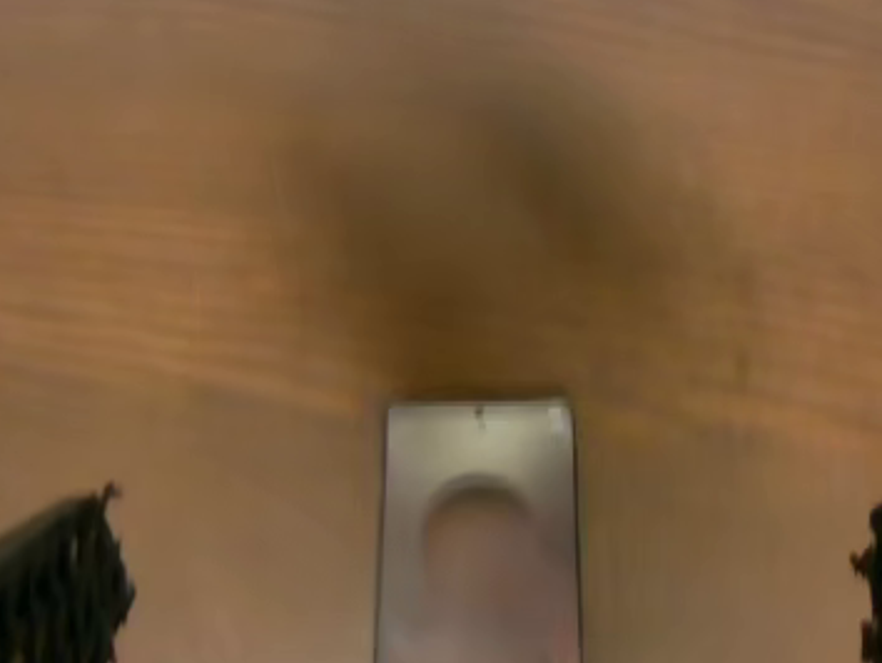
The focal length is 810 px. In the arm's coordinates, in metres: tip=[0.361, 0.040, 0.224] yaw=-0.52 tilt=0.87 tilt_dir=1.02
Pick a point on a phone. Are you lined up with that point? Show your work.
Phone: at (477, 557)
Going straight down, the gripper lands at: (483, 591)
Gap right in the image ≈ -0.003 m
Gap up in the image ≈ 0.012 m
Image right, in the arm's axes = (cos(yaw), sin(yaw)) = (cos(-0.52), sin(-0.52)) = (0.868, -0.497)
Image up, in the arm's axes = (-sin(yaw), cos(yaw)) = (0.497, 0.868)
Move = gap right × image right + gap up × image up = -0.003 × (0.868, -0.497) + 0.012 × (0.497, 0.868) = (0.003, 0.012) m
New position = tip + move = (0.361, 0.040) + (0.003, 0.012) = (0.364, 0.052) m
Length of the move = √(0.003² + 0.012²) = 0.012 m
Lined up (within 0.02 m)? 0.012 < 0.02, so yes
